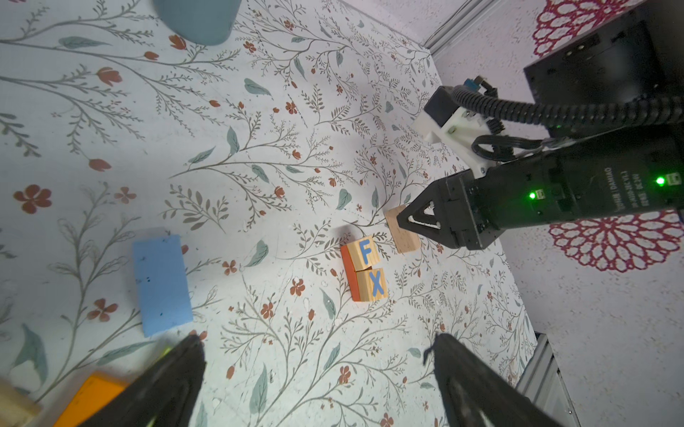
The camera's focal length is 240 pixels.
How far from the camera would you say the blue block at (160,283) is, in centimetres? 16.7 cm
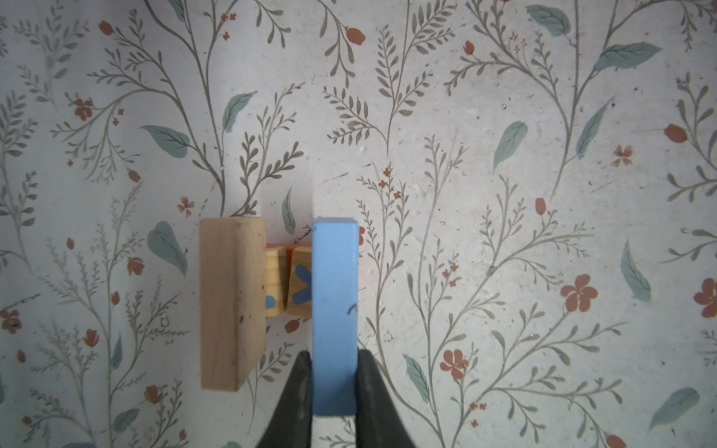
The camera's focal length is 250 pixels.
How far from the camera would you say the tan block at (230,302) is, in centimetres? 9.0 cm
